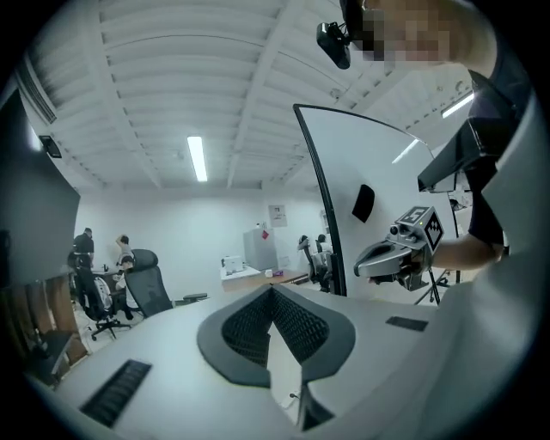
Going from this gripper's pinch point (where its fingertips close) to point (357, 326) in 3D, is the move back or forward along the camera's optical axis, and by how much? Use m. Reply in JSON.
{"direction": "back", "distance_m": 0.062}

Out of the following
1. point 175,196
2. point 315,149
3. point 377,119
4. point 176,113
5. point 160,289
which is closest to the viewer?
point 315,149

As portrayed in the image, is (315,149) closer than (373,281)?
No

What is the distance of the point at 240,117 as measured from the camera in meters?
1.571

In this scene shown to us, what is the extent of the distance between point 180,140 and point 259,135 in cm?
135.3

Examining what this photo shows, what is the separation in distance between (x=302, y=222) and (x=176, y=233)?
3.229 metres

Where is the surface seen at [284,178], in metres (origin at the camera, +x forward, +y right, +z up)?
(3.564, 0.337, 1.095)

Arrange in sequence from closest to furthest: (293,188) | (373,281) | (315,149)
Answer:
(373,281), (315,149), (293,188)

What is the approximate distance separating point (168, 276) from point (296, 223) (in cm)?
346.7

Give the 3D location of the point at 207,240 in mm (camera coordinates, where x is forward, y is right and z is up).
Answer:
(2790, -1483, -534)

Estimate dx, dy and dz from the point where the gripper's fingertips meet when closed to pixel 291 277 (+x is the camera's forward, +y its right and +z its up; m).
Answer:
(1.443, 0.242, -0.712)

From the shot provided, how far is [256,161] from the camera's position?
2720mm

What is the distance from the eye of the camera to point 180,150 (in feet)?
6.325

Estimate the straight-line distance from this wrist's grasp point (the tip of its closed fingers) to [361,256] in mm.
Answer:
208

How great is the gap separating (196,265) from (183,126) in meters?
2.701

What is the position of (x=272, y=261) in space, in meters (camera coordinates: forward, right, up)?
(2.639, 0.017, -0.938)

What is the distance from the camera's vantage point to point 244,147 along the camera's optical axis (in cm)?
221.1

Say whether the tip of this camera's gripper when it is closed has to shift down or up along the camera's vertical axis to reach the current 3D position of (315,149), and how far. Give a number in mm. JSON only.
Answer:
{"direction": "up", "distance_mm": 276}

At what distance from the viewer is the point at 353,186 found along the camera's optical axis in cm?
36.6

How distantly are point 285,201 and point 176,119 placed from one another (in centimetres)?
303.1

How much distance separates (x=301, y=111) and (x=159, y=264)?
3523mm

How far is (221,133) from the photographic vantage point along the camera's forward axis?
1.795 m

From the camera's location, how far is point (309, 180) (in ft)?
12.299

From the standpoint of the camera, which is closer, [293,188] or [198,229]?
[198,229]

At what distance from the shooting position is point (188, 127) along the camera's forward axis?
4.990 feet

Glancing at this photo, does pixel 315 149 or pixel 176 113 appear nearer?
pixel 315 149

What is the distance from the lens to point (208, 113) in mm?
1381
